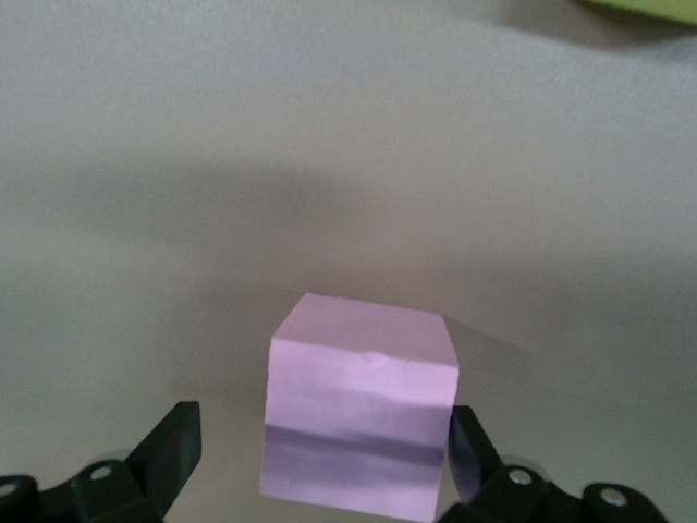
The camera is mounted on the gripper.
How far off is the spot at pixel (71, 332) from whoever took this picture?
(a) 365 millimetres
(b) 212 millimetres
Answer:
b
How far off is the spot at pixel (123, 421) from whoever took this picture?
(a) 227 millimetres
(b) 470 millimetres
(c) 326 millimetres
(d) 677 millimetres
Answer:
a
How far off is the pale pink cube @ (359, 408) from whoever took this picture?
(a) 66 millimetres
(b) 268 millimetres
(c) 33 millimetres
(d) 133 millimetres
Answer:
d
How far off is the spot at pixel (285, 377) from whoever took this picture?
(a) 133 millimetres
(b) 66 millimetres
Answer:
a
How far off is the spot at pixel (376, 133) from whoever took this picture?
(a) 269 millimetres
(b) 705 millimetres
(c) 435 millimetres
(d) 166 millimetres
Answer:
d
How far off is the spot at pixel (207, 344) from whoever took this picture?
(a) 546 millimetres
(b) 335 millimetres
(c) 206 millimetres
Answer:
c
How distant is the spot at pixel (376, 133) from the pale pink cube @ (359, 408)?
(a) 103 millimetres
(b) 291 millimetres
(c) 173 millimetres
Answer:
a
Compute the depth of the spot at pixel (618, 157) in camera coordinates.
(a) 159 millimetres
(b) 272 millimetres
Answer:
a
